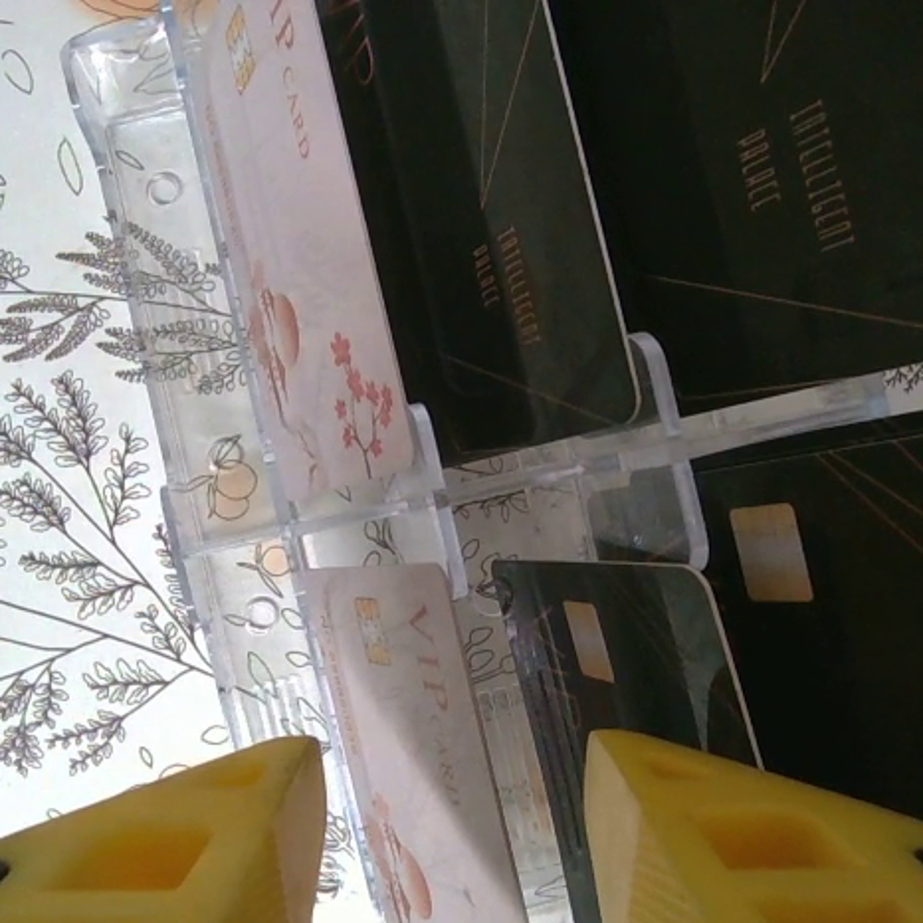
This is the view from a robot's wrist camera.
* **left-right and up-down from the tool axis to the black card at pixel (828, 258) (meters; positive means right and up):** 0.036, 0.059
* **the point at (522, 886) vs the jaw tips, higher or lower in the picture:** lower
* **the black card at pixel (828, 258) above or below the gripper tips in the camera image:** above
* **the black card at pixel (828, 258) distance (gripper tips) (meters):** 0.070
